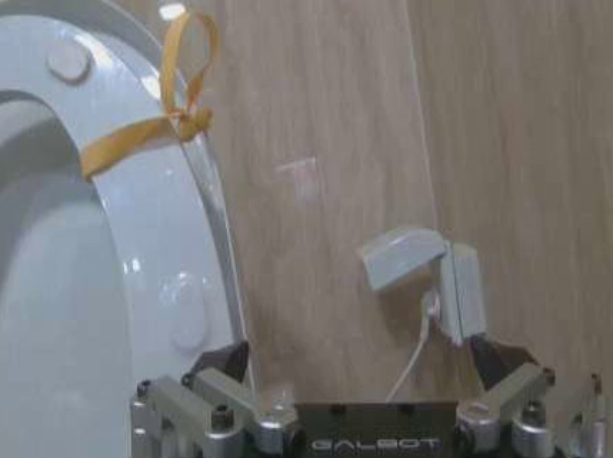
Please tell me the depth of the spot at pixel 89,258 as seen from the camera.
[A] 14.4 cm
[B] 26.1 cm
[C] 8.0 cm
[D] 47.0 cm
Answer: [D]
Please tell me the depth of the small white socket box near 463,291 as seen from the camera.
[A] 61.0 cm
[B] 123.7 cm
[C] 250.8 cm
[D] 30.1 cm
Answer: [A]
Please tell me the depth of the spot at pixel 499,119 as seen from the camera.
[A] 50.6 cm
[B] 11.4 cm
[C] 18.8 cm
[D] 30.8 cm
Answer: [A]
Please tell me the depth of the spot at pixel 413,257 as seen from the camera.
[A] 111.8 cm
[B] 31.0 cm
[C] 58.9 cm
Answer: [C]
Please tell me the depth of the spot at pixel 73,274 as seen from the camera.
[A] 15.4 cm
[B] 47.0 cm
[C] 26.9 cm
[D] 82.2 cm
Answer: [B]
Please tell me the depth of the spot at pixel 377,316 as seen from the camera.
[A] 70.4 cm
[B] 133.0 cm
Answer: [A]
